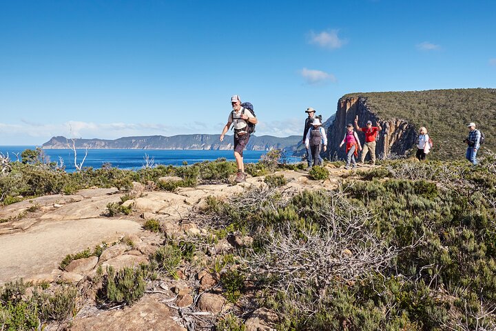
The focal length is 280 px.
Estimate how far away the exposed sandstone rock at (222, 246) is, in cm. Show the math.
Edge pixels: (215, 252), (233, 247)
Real span ≈ 29.4 cm
Apparent span = √((233 − 215)² + (252 − 247)²) = 19 px
Depth = focal length × real span ÷ apparent span = 280 × 29.4 ÷ 19 = 433.3 cm
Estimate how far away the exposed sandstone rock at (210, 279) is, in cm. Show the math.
Edge pixels: (198, 276), (218, 276)
Real span ≈ 27.1 cm
Apparent span = 218 − 198 = 20 px
Depth = focal length × real span ÷ apparent span = 280 × 27.1 ÷ 20 = 379.4 cm
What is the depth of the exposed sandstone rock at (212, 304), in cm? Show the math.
Edge pixels: (198, 300), (224, 305)
Real span ≈ 31.5 cm
Apparent span = √((224 − 198)² + (305 − 300)²) = 26 px
Depth = focal length × real span ÷ apparent span = 280 × 31.5 ÷ 26 = 339.2 cm
